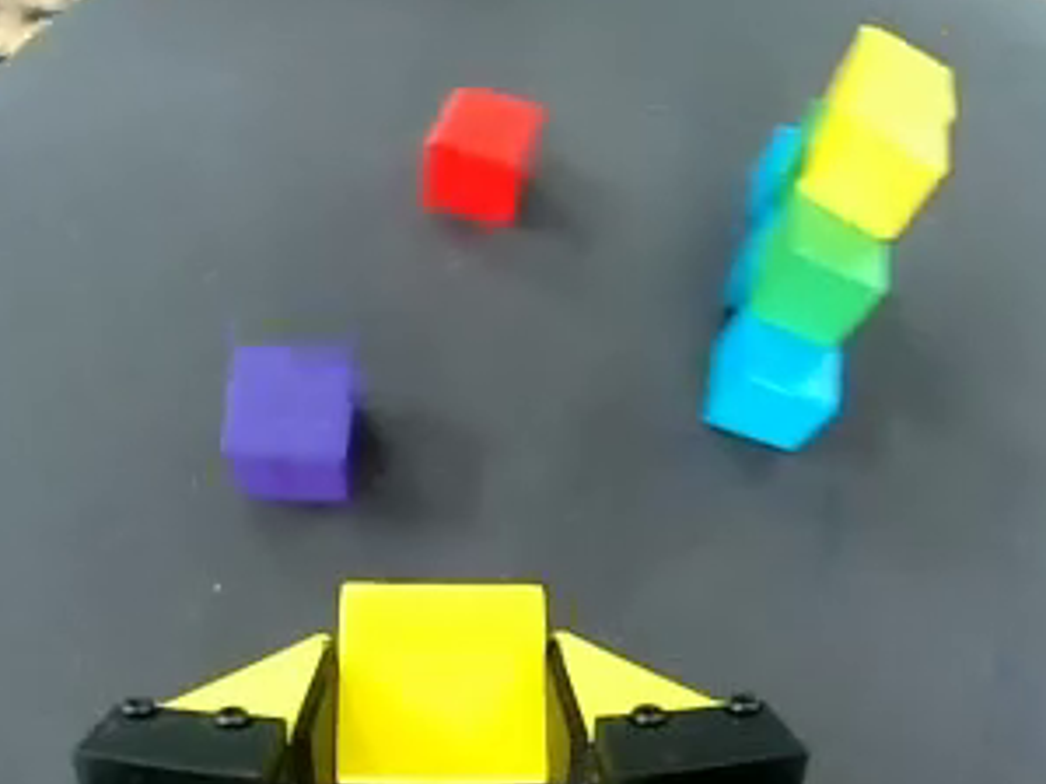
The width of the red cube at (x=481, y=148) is 3.1 cm.
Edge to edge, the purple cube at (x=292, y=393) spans 3.1 cm.
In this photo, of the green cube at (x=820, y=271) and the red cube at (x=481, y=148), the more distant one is the red cube.
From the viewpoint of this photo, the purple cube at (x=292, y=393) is 17.2 cm away.
